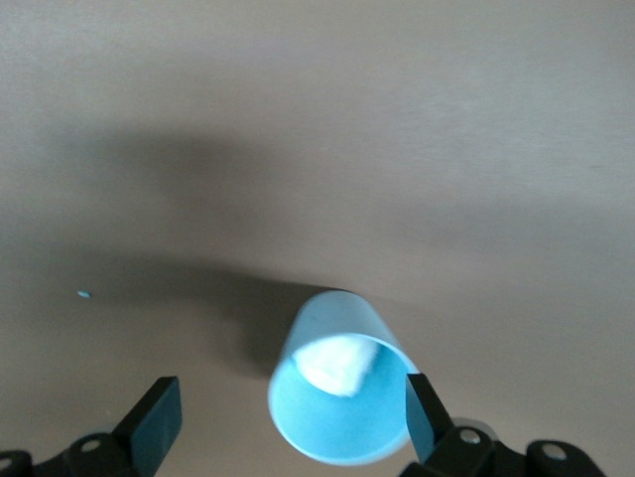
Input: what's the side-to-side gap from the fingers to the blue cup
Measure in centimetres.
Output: 2.8 centimetres right, approximately.
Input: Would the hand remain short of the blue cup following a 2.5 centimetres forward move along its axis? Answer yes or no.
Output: yes
